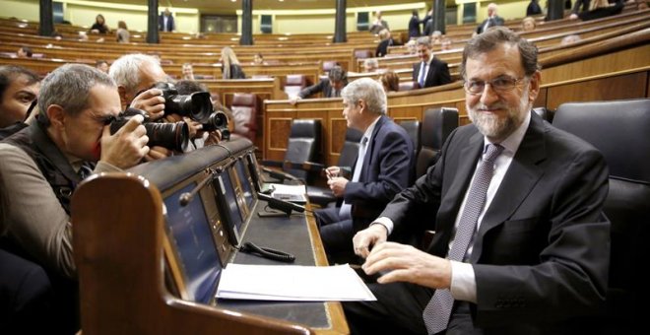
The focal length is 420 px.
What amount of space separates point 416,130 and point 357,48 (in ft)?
19.3

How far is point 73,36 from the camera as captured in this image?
33.1ft

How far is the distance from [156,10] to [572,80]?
1037cm

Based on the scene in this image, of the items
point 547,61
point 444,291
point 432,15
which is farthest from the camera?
point 432,15

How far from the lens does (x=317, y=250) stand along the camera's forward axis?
1.05 metres

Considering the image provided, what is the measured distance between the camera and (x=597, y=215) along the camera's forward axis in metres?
0.80

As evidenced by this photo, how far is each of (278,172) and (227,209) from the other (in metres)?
1.47

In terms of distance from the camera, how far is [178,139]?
88cm

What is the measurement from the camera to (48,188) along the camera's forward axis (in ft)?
2.74

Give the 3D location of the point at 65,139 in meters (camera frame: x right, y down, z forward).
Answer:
(-0.60, -0.06, 0.96)

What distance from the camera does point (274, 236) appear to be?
1.15m

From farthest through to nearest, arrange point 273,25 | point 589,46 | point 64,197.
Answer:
1. point 273,25
2. point 589,46
3. point 64,197

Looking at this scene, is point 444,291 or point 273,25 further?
point 273,25

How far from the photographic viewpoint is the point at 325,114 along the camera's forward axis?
390 cm

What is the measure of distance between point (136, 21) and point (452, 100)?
14.7 metres

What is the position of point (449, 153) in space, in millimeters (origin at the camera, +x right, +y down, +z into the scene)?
(375, -43, 1258)

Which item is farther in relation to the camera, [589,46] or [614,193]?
[589,46]

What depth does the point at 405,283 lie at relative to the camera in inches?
50.2

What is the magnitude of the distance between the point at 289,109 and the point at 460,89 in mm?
2205

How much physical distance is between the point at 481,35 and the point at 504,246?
515 millimetres

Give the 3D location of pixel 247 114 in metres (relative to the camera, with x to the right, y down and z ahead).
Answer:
(-0.90, -0.62, 4.88)

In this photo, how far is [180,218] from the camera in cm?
71

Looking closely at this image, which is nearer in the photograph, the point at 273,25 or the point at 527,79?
the point at 527,79
